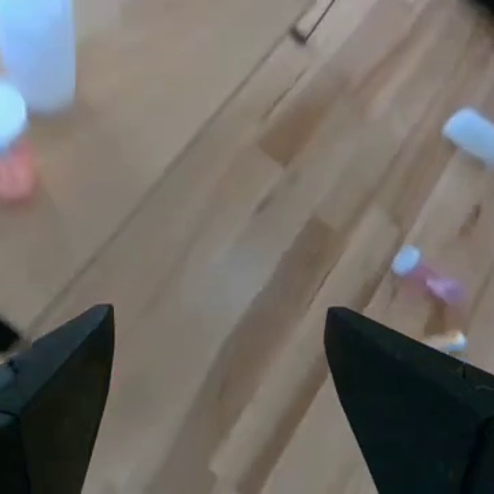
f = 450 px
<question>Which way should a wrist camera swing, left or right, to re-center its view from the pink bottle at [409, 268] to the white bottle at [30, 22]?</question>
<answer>left</answer>
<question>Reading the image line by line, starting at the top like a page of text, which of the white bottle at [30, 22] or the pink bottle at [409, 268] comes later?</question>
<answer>the pink bottle</answer>
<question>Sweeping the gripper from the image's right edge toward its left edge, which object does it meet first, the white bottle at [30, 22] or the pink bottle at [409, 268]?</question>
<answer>the pink bottle</answer>
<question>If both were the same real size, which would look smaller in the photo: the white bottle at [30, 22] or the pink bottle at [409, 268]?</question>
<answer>the pink bottle</answer>
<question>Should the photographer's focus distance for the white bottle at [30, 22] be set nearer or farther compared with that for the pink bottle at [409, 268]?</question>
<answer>nearer</answer>
